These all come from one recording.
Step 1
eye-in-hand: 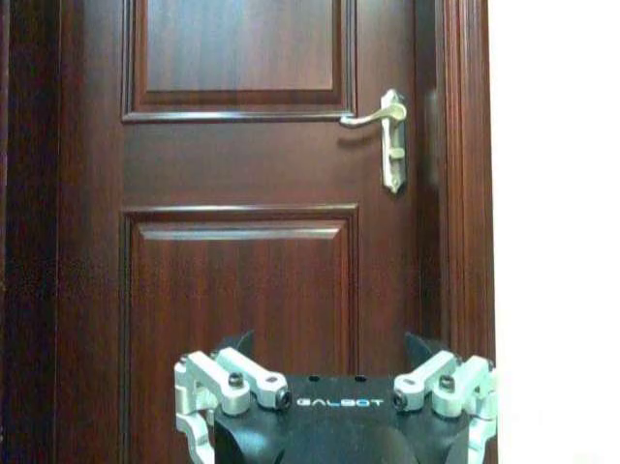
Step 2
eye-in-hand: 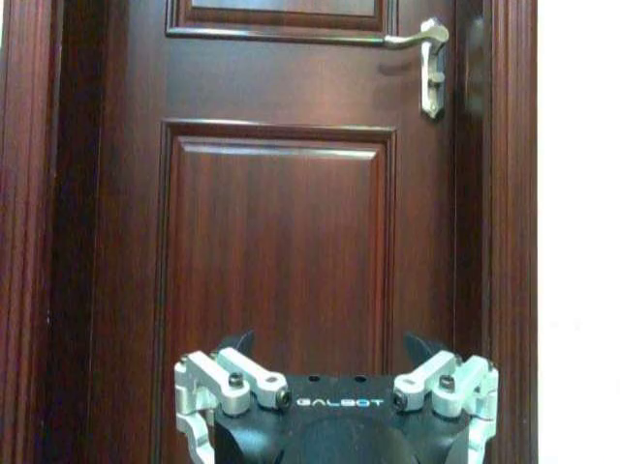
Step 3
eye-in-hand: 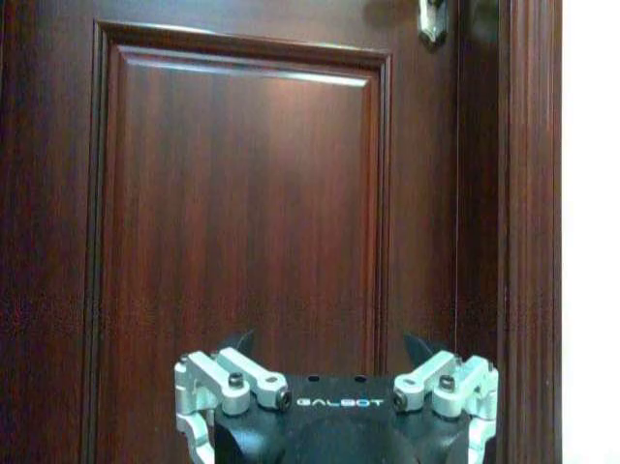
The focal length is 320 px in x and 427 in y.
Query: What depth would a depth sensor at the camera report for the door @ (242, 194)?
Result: 48.8 cm
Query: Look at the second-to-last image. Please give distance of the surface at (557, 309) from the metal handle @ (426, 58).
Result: 40.1 cm
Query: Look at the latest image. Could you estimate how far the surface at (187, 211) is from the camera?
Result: 47.7 cm
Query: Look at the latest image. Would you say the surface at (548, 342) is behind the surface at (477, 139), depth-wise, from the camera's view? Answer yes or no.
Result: No
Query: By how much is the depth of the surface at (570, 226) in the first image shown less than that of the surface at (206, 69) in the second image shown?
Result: 10.3 cm
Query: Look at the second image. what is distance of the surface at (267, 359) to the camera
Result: 59.9 cm
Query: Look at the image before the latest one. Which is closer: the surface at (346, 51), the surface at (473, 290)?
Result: The surface at (473, 290)
